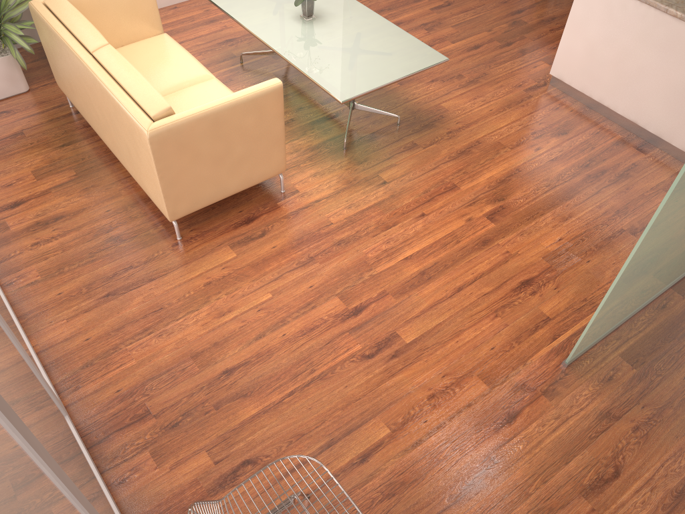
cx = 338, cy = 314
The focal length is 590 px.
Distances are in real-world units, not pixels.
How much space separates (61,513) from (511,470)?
2.19 metres

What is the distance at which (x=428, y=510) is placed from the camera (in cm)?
270

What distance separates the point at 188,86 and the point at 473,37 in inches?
111

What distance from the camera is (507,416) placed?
119 inches

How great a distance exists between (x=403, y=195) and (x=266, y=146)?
100 centimetres

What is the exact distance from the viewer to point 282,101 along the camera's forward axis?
3.49 metres

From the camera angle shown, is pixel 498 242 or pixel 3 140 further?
pixel 3 140

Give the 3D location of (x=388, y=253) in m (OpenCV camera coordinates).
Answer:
(0.32, -0.38, 3.69)

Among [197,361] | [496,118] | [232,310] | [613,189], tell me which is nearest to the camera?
[197,361]

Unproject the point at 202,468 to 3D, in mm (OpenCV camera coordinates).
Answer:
(-643, 730, 2790)

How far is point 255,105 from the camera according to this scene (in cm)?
338

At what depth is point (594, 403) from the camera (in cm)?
307

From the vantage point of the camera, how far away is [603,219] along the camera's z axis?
13.0ft

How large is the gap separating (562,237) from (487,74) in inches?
77.1

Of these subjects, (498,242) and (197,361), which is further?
(498,242)

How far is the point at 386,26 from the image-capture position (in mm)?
4335

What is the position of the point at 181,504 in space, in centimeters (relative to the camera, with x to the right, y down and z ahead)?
(-71, 86, 268)

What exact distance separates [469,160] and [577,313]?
4.80ft

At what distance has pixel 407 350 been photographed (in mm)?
3245

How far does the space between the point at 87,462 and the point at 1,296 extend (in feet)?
4.04

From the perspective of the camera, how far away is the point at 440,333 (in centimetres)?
332

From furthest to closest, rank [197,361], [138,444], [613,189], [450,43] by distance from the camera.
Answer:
[450,43]
[613,189]
[197,361]
[138,444]

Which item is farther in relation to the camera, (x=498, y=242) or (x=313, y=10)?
(x=313, y=10)
